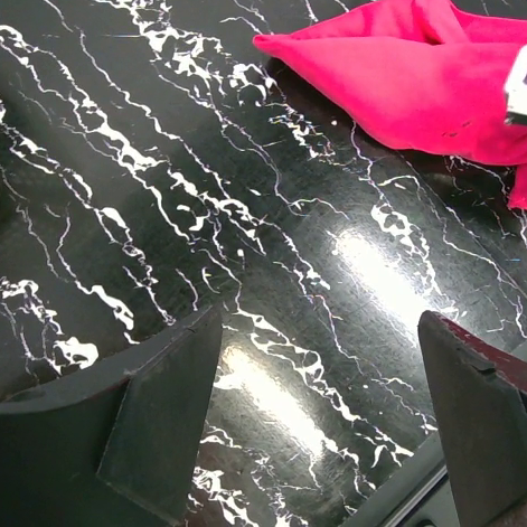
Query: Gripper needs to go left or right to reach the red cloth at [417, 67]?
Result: right
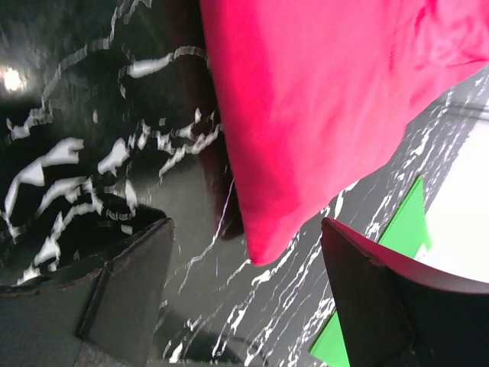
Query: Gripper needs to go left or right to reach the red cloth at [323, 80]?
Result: right
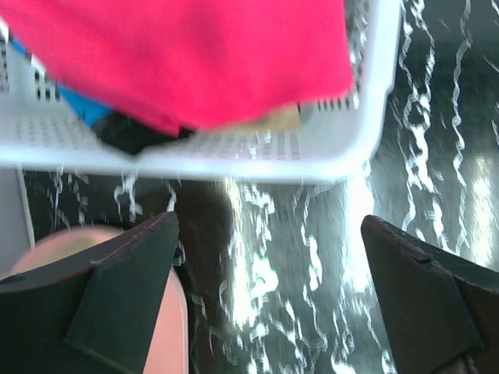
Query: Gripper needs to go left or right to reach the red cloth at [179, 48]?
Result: left
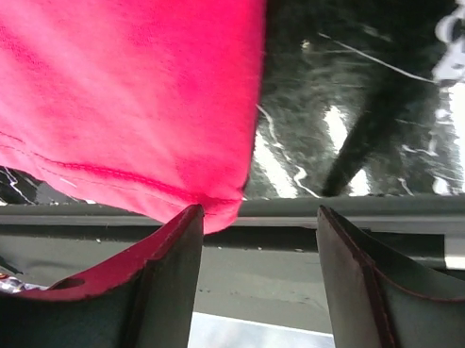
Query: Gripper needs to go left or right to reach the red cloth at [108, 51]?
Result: left
